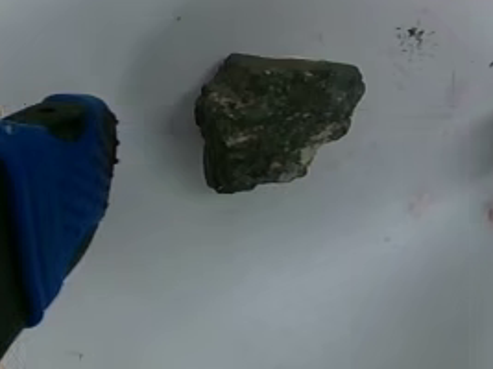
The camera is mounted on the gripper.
[request] To centre the white paper at (333,358) in a zoomed-in view, which direction should the view window pan, left or right?
[reply] right
[request] After spinning the image a full circle, would the white paper at (333,358) lie right or left of centre?
[reply] right
